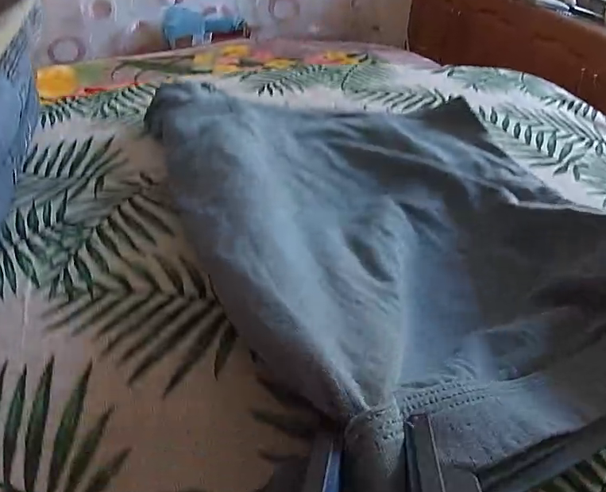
Report the depth value at the point at (x=125, y=158). Give it in cm.

28.8

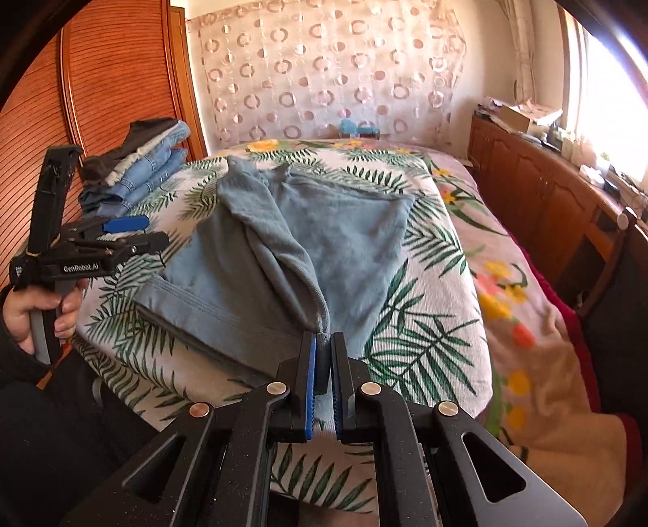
Report the depth value at the point at (x=525, y=374). Give it in cm.

33.5

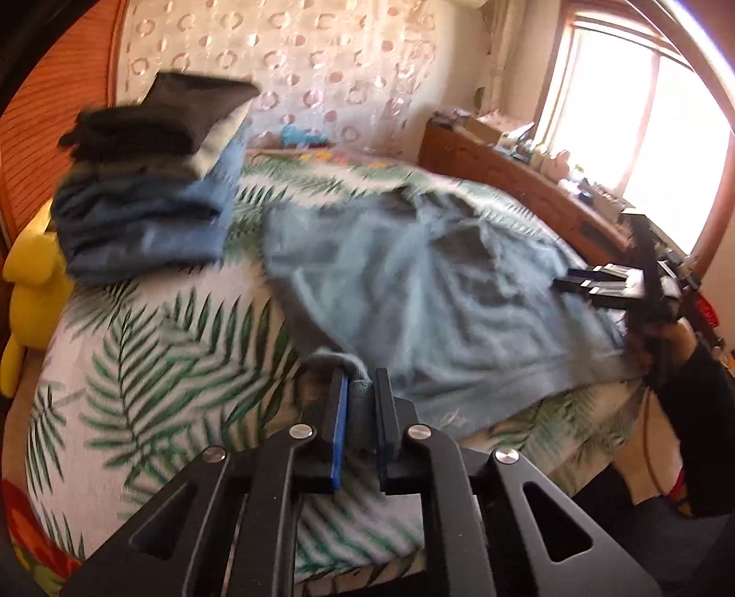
Report the depth value at the point at (x=315, y=183). Give it in cm.

33.2

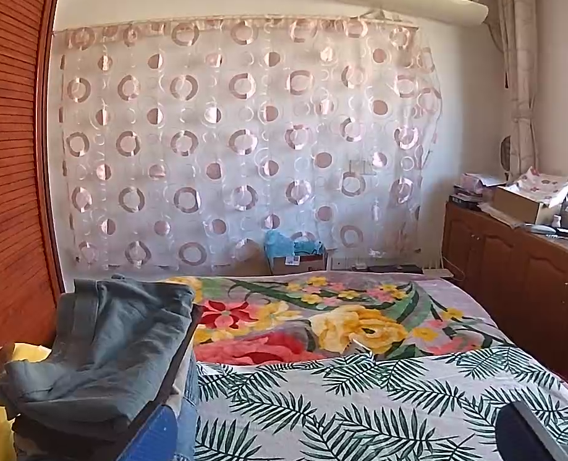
Report the depth value at the point at (x=536, y=217). Give it in cm.

154.7

